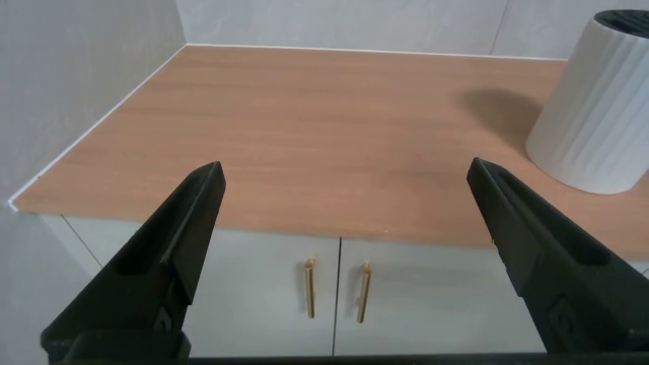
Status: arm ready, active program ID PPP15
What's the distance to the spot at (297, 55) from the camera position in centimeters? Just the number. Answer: 76.9
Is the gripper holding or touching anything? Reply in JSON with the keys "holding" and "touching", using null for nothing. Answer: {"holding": null, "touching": null}
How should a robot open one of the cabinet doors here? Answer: Grip its slim gold-coloured handle and pull gently outward.
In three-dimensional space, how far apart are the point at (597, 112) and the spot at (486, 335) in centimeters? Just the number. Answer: 41.5
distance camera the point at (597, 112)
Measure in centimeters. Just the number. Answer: 40.0
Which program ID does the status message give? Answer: PPP15
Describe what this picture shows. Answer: Two black gripper fingers are open in front of a wood-look countertop with a ribbed white cylindrical object on the right and pale cabinet doors with gold-coloured handles below.
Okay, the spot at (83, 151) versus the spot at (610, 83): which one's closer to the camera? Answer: spot at (610, 83)
